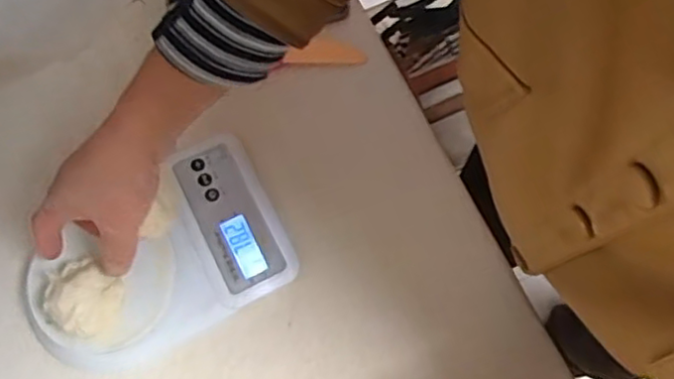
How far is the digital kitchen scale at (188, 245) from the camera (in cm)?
53.8
